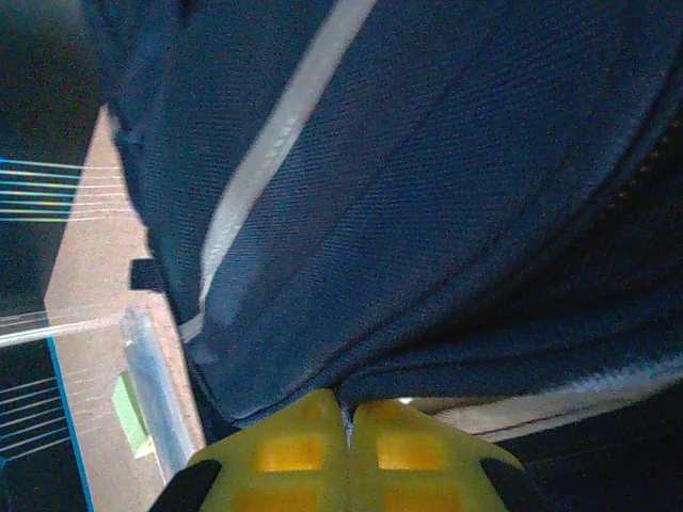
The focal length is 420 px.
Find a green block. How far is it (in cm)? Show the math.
Position in the image: (124, 397)
Endpoints: (117, 378), (144, 455)
Size in pixels = √((144 - 117)² + (455 - 378)²) = 82 px
True size ≈ 8.7 cm
Distance from the camera = focal length · true size / size in pixels = 420 · 8.7 / 82 = 44.6 cm
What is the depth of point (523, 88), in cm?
7.5
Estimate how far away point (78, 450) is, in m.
0.70
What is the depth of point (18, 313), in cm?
72.4
